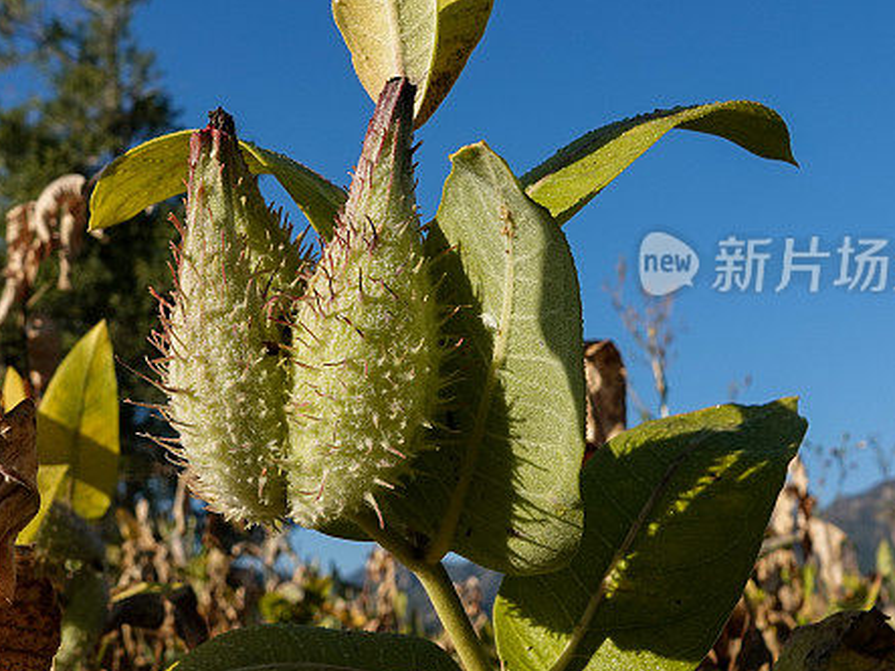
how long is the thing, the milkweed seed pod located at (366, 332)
It's about 9.6 cm long.
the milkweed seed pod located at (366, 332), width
Probably around 3.0 cm.
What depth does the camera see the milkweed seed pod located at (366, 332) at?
It's 34.2 cm away.
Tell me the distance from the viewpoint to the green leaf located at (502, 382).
Somewhere near 35.8 cm.
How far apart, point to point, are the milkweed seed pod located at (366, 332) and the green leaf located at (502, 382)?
It comes to 3.6 cm.
